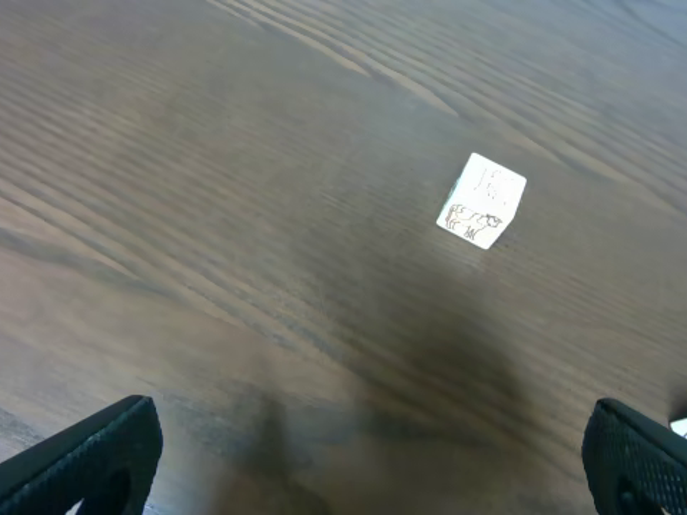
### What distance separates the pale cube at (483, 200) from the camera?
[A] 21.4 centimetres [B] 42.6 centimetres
[A] 21.4 centimetres

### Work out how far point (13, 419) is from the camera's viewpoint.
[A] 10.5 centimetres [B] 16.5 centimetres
[B] 16.5 centimetres

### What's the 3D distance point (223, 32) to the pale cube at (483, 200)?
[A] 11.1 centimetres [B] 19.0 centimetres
[B] 19.0 centimetres

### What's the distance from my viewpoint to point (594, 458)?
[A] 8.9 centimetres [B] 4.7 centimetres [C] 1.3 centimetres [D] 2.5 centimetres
[A] 8.9 centimetres

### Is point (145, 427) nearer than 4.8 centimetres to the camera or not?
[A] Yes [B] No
[B] No

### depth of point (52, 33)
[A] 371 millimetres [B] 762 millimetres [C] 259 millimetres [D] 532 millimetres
[C] 259 millimetres

